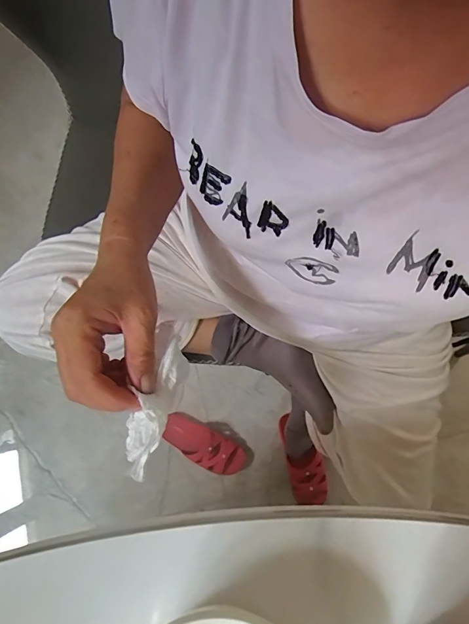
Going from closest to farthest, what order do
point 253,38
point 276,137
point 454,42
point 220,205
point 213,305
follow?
point 454,42
point 253,38
point 276,137
point 220,205
point 213,305

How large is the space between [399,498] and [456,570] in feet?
1.036

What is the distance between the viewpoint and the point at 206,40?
220 millimetres

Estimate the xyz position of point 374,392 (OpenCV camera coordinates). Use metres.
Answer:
(0.186, 0.107, 0.512)

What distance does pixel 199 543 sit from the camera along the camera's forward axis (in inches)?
9.76

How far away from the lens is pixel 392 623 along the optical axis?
240 millimetres

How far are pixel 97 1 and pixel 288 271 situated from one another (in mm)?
703

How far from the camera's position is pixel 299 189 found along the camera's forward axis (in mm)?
243

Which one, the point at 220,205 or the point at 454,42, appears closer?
the point at 454,42

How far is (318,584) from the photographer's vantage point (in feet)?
0.805

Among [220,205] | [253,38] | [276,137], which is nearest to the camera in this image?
[253,38]

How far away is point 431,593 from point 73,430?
0.963 meters

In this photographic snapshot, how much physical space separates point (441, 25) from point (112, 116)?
73.7 cm

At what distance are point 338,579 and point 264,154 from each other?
0.904 feet

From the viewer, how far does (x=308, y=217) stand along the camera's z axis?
10.00 inches

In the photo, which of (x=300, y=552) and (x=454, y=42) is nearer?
(x=454, y=42)

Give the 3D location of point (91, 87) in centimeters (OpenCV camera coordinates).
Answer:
(-26.0, -40.8, 70.1)

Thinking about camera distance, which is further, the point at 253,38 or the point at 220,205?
the point at 220,205

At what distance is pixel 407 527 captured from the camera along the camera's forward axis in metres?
0.253

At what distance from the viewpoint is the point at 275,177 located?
246 millimetres

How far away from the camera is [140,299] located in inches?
10.76

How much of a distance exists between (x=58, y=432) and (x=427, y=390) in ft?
2.942

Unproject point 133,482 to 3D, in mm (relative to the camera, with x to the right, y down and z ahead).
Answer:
(-257, 433, 979)
